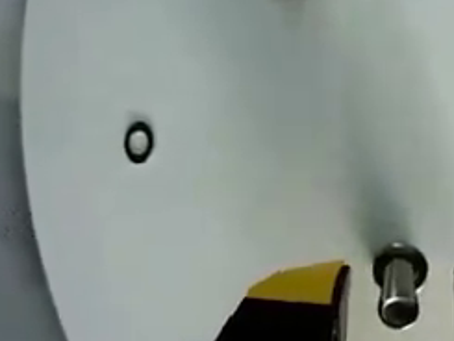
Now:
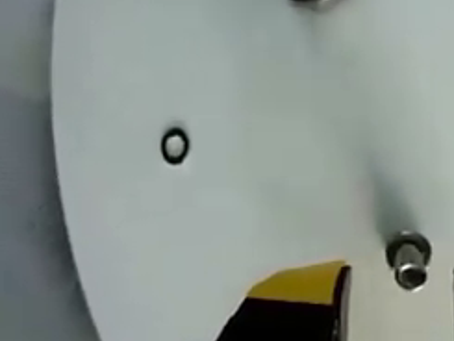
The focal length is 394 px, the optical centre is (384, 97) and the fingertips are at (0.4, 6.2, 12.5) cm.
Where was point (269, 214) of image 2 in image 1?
[243, 218]
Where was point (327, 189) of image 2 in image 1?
[307, 190]
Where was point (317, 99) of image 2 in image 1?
[296, 86]
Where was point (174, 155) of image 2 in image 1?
[138, 152]
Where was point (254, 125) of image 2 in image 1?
[226, 117]
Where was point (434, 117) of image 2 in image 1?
[431, 105]
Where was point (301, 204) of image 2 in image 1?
[278, 207]
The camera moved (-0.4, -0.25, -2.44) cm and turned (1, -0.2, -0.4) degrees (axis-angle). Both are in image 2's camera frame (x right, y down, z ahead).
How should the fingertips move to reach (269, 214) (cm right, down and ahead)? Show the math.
Match in image 1: (243, 218)
Lens distortion: too large to triangulate
Depth by eye ≈ 17.2 cm
Right of the camera ≈ -5.4 cm
Down from the camera ≈ 5.4 cm
From the fingertips = (right, down, depth) − fingertips = (-5.4, 5.4, 17.2) − (0.4, 6.2, 12.5) = (-5.8, -0.8, 4.7) cm
Is that point where the fingertips would close? no
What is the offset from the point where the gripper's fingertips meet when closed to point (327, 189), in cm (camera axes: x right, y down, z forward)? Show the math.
Match in image 1: (307, 190)
Lens distortion: small
With the camera's turn undone = (307, 190) rotated by (-1, 0.2, 0.4) degrees = (307, 197)
Disparity in x = 307 − 327 = -20 px
Pixels from centre = 307 − 384 = -77 px
Depth = (focal length × move right − pixels from centre × move ahead) / disparity = (394 × (-0.4) − (-77) × (-2.44)) / (-20) = (-157.6 − 187.88) / (-20) = -345.48 / (-20) = 17.3 cm
Right of the camera ≈ -2.6 cm
Down from the camera ≈ 4.2 cm
From the fingertips = (right, down, depth) − fingertips = (-2.6, 4.2, 17.3) − (0.4, 6.2, 12.5) = (-3.0, -2.0, 4.8) cm
Is that point where the fingertips would close? no
